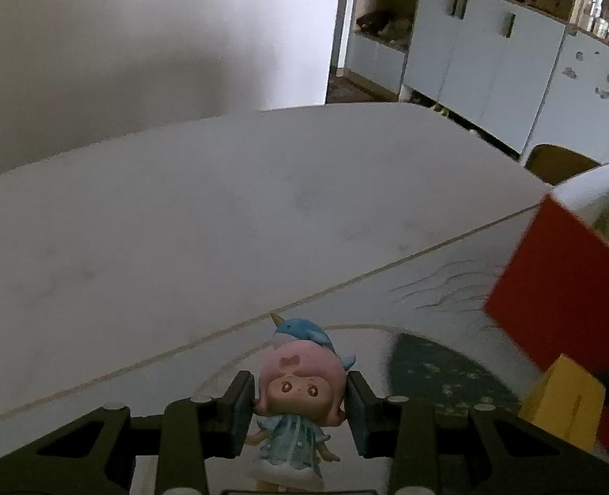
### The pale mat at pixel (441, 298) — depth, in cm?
28.1 centimeters

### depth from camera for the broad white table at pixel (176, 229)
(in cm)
30.3 centimeters

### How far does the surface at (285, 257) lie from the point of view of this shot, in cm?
29.3 centimeters

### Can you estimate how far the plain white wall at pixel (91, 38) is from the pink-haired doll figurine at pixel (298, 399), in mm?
1005 millimeters

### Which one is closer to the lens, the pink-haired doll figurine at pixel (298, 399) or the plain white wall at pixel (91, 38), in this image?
The pink-haired doll figurine

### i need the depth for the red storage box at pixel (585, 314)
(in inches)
7.9 inches

